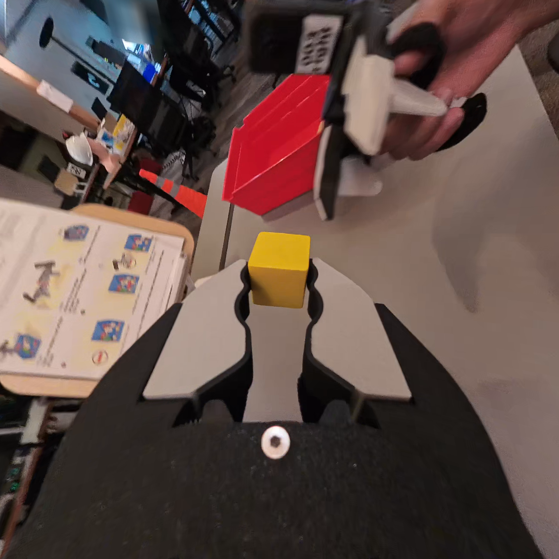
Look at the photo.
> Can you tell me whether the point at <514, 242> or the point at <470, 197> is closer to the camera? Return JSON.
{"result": "point at <514, 242>"}
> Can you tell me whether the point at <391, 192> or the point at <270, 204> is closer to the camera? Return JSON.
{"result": "point at <391, 192>"}
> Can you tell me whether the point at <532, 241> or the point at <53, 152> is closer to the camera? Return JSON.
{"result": "point at <532, 241>"}
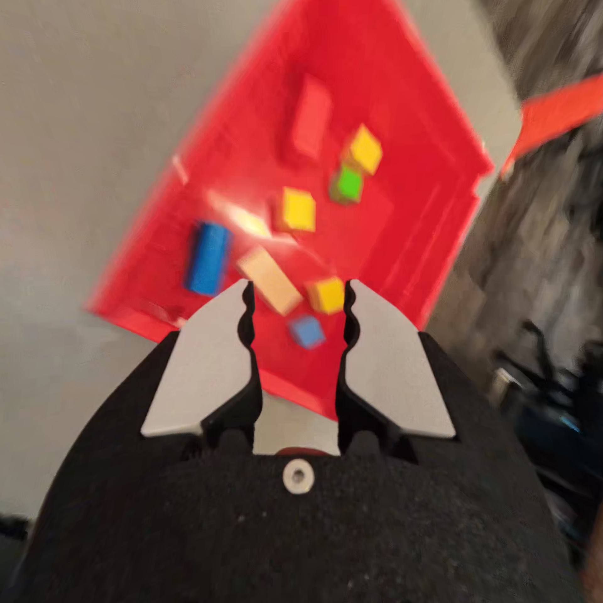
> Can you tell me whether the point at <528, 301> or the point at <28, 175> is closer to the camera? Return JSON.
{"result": "point at <28, 175>"}
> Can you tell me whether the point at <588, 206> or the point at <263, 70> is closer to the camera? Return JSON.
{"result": "point at <263, 70>"}
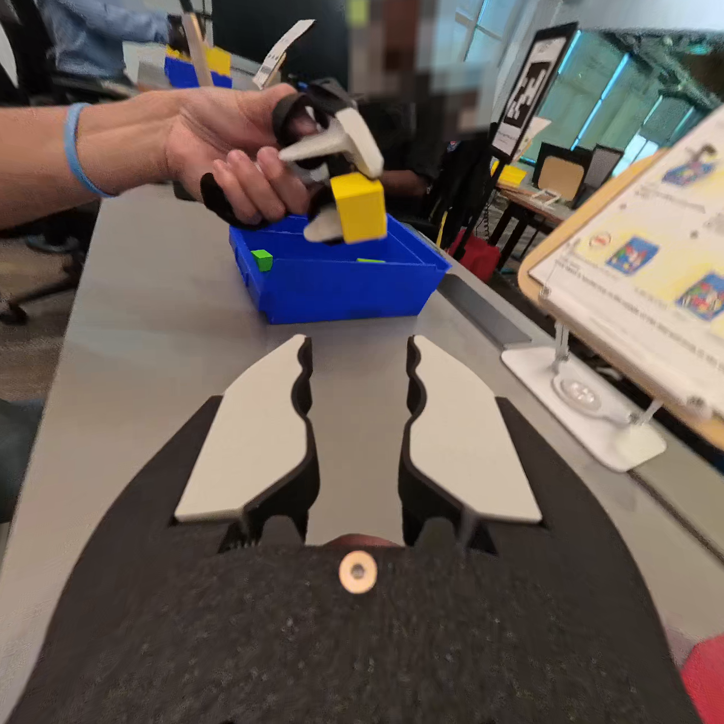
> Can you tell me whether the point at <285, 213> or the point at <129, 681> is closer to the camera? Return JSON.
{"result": "point at <129, 681>"}
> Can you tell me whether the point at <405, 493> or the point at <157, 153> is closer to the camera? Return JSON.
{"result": "point at <405, 493>"}
